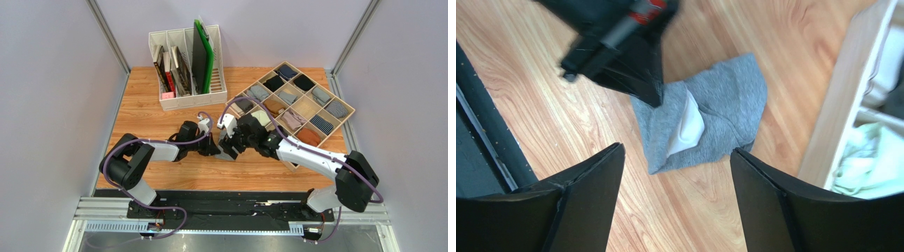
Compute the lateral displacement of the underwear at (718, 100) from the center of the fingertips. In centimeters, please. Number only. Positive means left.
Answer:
-4.7
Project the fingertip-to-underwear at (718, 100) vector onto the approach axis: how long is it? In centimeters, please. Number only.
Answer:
9.9
